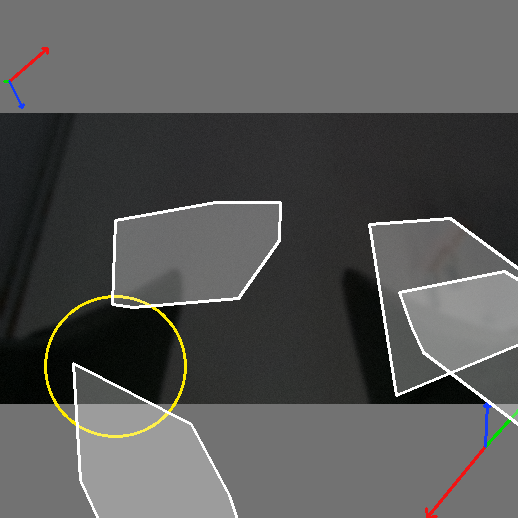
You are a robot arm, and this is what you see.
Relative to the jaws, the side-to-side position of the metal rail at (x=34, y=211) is 31.2cm to the left.
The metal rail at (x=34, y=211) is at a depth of 39.8cm.
